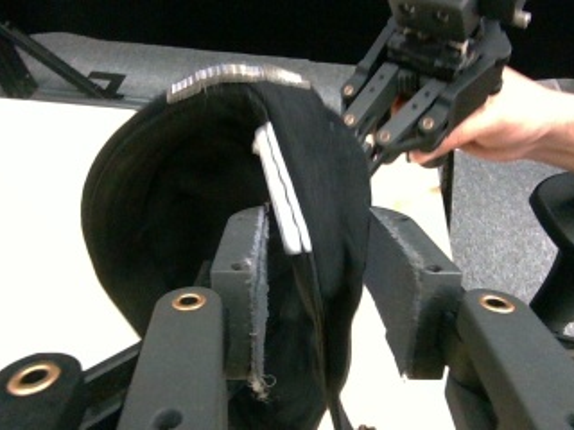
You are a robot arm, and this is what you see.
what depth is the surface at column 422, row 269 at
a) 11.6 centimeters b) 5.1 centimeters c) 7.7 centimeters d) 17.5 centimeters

c)

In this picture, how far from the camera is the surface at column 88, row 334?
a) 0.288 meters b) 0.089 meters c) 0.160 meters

a)

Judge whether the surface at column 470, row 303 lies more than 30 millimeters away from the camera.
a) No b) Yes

b)

